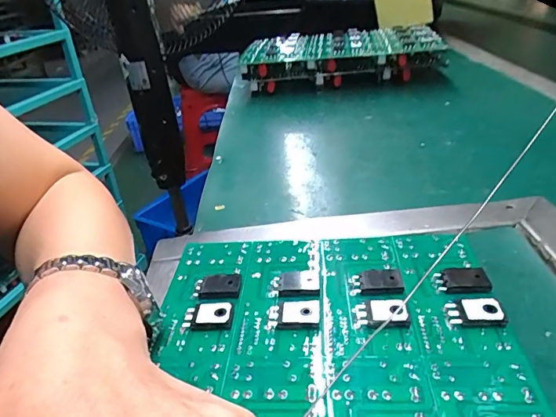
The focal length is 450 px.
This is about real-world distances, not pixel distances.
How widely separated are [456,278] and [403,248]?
0.129ft

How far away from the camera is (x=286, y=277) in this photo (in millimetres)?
261

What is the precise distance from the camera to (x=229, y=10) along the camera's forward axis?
89.7 cm

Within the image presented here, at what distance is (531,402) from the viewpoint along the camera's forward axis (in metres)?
0.18

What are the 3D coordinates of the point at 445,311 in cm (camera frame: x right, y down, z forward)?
(8.3, 5.1, 22.6)

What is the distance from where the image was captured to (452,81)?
2.189 ft

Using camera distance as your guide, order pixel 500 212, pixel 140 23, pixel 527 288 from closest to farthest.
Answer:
pixel 527 288 → pixel 500 212 → pixel 140 23

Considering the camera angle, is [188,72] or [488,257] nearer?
[488,257]

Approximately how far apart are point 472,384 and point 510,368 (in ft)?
0.07

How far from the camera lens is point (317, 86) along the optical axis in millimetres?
684

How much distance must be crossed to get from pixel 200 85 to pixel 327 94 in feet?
5.41

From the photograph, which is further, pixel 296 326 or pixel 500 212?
pixel 500 212

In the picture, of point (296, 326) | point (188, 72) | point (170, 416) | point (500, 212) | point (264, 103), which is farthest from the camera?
point (188, 72)

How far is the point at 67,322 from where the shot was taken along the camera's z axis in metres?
0.16

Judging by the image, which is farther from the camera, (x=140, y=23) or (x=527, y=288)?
(x=140, y=23)

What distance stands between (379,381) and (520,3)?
5.218 feet

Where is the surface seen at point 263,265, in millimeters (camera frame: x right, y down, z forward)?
(-9, 34, 274)

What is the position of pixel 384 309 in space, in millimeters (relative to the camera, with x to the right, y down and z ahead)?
(53, 50, 226)

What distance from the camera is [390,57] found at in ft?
2.06

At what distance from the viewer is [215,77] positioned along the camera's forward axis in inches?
81.96

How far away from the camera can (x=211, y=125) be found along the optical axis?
284.9 centimetres

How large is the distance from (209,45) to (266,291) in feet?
3.14

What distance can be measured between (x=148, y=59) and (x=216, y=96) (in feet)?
4.87
